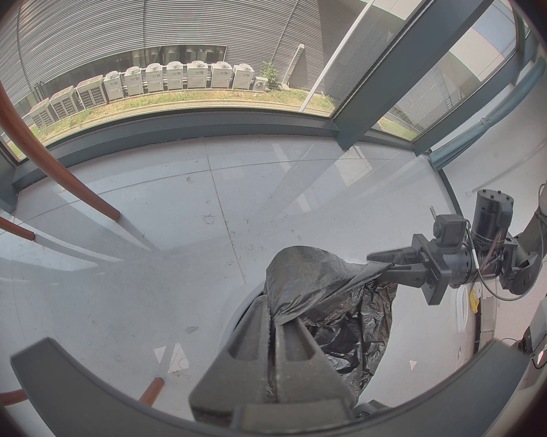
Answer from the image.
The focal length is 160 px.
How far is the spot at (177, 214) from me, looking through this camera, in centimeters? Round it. around 38 centimeters
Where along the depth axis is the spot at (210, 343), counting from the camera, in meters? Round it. around 0.30 meters
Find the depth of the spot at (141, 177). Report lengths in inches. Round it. around 14 inches
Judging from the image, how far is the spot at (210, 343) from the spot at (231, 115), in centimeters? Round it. around 68 centimeters
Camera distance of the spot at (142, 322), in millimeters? around 261 millimeters
